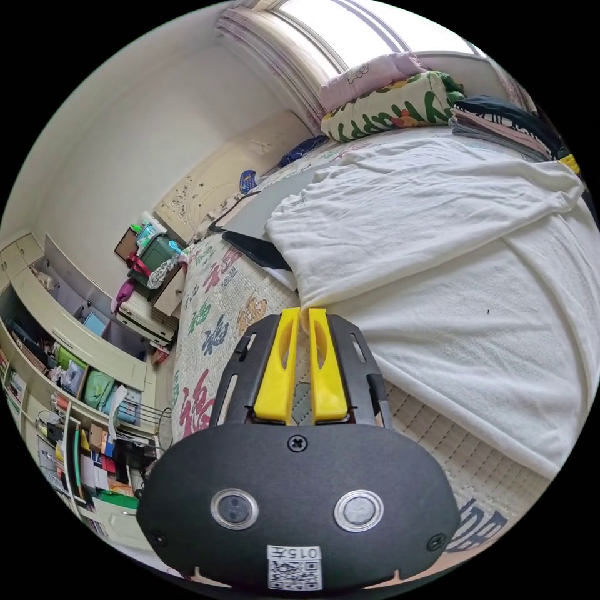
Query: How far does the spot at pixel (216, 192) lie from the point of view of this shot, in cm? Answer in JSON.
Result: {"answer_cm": 171.0}
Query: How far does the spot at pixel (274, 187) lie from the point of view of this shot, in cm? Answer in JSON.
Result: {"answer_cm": 96.2}
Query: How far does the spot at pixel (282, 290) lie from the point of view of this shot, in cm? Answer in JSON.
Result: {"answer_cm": 28.5}
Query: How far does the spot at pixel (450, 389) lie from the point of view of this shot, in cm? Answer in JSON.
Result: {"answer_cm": 9.3}
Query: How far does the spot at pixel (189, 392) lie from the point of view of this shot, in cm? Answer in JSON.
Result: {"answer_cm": 28.3}
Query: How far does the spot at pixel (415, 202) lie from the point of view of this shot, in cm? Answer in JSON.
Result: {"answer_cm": 20.7}
